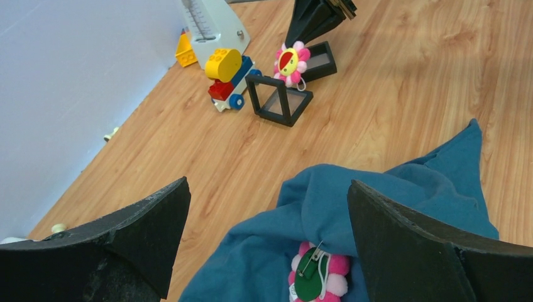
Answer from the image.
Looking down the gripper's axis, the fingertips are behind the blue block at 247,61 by 35.8 centimetres.
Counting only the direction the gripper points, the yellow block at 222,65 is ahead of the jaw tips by 31.3 centimetres.
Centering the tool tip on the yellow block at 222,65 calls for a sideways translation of 8.0 centimetres to the left.
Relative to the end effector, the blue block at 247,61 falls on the left.
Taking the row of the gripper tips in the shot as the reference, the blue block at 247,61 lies above it.
